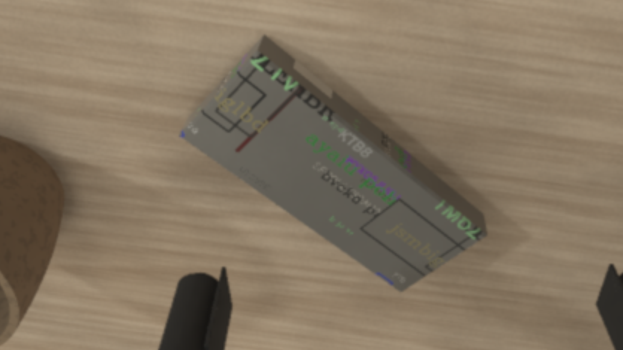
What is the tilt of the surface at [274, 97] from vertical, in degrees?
90
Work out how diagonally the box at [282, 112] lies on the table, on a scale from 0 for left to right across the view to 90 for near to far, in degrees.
40
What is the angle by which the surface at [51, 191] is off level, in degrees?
73
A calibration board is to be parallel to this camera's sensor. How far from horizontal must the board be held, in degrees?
38
